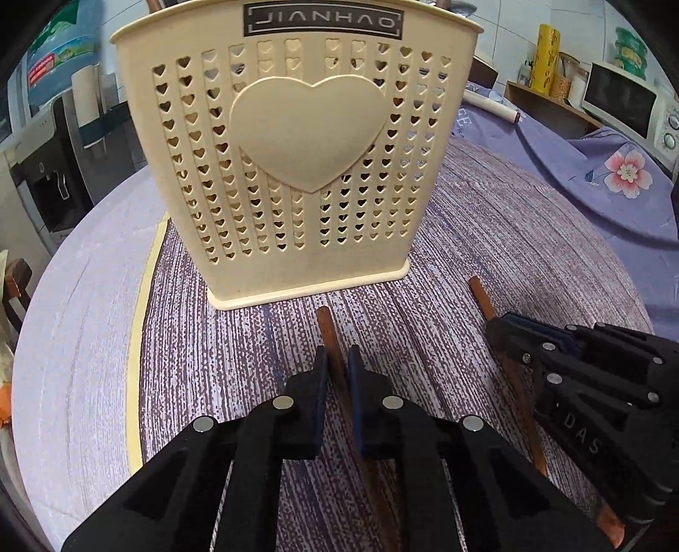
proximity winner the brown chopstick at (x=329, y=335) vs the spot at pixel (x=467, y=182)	the brown chopstick at (x=329, y=335)
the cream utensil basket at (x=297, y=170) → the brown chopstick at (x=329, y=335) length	85 mm
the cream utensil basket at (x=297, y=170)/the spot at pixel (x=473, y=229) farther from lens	the spot at pixel (x=473, y=229)
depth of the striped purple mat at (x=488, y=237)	204 mm
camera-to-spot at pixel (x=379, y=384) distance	90 mm
